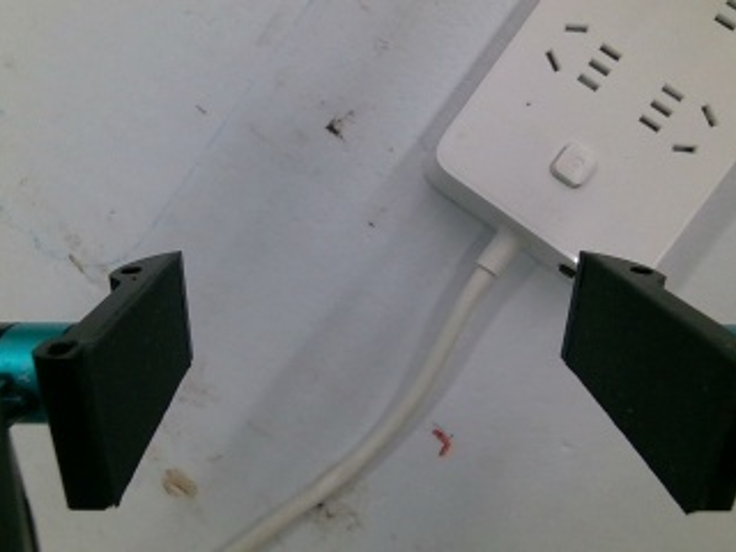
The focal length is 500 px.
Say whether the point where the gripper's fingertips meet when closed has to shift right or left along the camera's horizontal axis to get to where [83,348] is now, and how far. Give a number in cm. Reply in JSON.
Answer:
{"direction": "left", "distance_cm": 4.2}

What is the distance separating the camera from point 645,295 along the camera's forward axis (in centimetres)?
8.8

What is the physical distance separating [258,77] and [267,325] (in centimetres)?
10.6

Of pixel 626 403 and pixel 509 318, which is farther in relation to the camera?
pixel 509 318

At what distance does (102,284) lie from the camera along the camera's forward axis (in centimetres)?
20.9

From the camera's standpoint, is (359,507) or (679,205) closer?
(679,205)

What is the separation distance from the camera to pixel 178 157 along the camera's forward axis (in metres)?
0.210

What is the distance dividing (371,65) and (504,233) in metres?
0.090

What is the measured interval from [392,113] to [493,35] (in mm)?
52

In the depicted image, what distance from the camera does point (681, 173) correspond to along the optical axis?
177mm

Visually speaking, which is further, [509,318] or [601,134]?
[509,318]

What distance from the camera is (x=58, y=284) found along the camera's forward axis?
21.0 centimetres

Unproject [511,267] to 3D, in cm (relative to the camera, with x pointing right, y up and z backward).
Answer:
(5.8, 0.3, -20.6)

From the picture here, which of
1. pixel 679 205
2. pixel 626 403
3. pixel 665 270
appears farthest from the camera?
pixel 665 270

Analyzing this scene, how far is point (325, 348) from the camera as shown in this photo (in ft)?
0.679

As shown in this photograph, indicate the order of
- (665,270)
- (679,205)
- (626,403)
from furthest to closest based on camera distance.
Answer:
1. (665,270)
2. (679,205)
3. (626,403)

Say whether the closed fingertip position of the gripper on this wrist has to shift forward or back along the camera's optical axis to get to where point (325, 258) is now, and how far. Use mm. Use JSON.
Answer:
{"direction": "forward", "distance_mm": 96}

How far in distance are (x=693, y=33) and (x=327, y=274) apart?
0.156 meters

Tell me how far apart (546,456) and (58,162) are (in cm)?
24.1

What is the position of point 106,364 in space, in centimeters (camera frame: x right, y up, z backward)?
(-3.9, -1.3, -7.2)

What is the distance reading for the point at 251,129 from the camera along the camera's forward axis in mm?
209

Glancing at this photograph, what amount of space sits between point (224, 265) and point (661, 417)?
16.8 centimetres

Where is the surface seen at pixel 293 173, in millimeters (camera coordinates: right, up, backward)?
(-32, 43, -209)

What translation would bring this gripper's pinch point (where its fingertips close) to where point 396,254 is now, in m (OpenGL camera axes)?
(0.009, 0.011, -0.095)

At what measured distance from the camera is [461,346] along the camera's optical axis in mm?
206

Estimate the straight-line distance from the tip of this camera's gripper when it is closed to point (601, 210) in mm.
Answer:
105

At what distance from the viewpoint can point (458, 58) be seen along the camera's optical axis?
0.209 m
